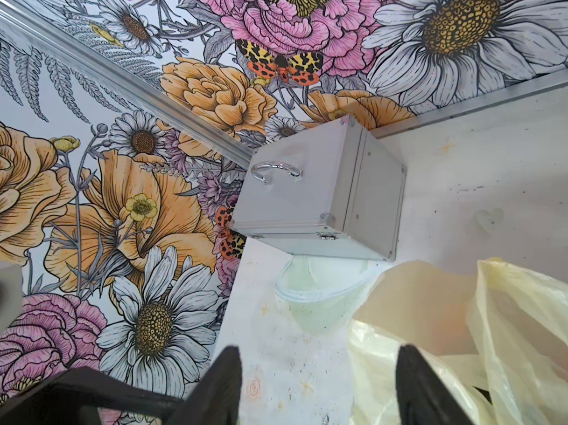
- the plastic bag at [515, 335] depth: 21 cm.
- lateral correction for the plastic bag at [515, 335]: Right.
